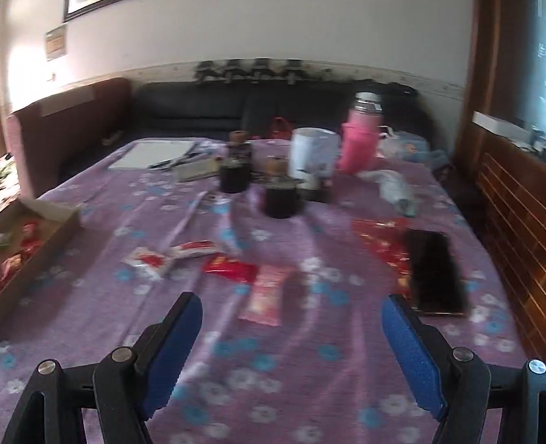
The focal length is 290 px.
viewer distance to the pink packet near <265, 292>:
31.5 centimetres
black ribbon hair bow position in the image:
not in this picture
